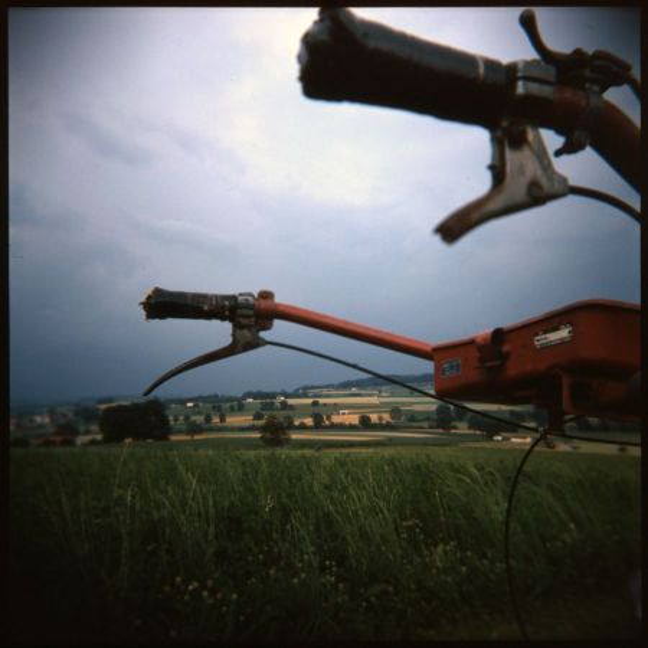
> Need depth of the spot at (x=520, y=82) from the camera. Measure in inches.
13.4 in, roughly.
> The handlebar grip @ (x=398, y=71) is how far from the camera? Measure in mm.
Maybe 316 mm.
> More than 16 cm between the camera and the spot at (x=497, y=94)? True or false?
true
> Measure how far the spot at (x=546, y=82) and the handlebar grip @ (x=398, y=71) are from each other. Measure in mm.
Roughly 103 mm in a straight line.
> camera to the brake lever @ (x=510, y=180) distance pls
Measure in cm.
It's about 33.3 cm away.
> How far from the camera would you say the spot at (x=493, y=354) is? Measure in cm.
Close to 49.5 cm.
